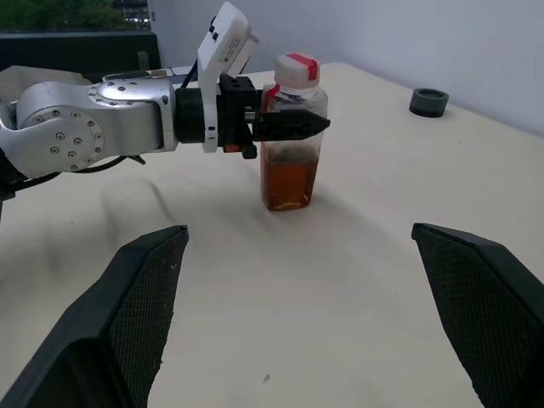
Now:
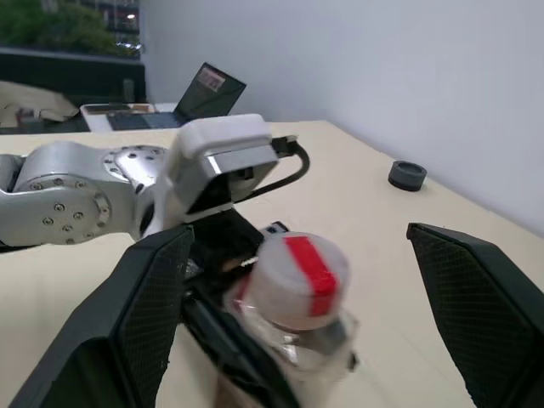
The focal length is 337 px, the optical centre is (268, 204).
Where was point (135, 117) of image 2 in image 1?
hidden
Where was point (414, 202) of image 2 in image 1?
[438, 127]
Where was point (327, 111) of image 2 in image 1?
[341, 50]
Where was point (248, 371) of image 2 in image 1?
moved
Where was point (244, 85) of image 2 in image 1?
hidden
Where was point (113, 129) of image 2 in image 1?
hidden
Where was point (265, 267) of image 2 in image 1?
moved
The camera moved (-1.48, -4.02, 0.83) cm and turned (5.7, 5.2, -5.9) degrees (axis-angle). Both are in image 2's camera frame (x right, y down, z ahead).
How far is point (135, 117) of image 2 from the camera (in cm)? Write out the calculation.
In image 1: hidden, so can't triangulate
Depth by eye ≈ 93.3 cm
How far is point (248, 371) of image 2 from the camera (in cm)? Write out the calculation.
In image 1: it moved, so can't triangulate
Depth by eye ≈ 13.2 cm
